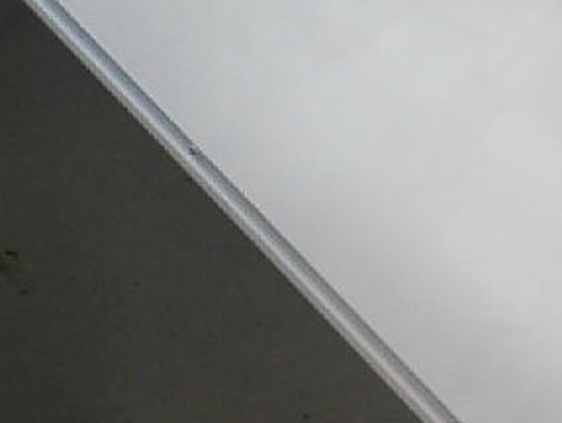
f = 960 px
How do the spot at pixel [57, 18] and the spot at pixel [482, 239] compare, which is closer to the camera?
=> The spot at pixel [482, 239]
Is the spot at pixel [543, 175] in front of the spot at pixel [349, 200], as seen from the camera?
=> Yes
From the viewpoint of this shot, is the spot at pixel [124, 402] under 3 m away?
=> Yes
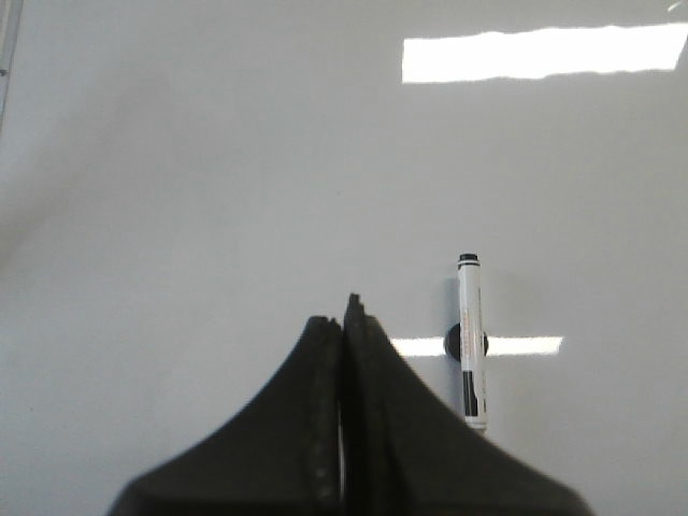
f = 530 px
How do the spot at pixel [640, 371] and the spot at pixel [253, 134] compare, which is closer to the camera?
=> The spot at pixel [640, 371]
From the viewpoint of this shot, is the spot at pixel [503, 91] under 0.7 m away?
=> Yes
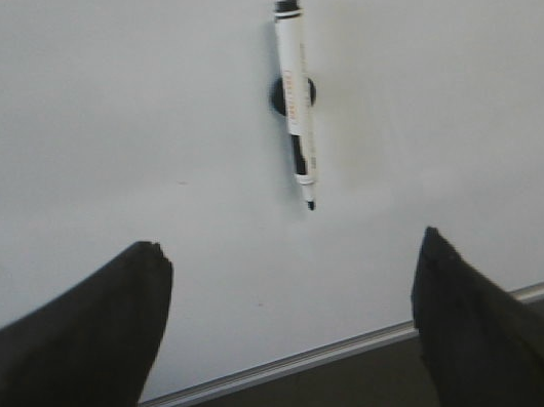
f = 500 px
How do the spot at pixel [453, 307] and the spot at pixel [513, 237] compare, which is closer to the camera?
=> The spot at pixel [453, 307]
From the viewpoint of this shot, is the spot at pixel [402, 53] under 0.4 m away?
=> Yes
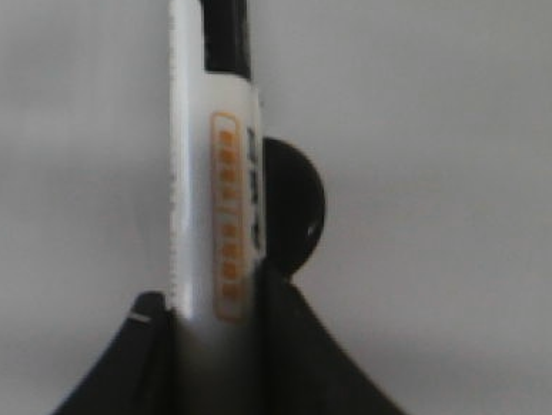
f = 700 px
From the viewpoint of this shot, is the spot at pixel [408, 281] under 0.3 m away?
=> Yes
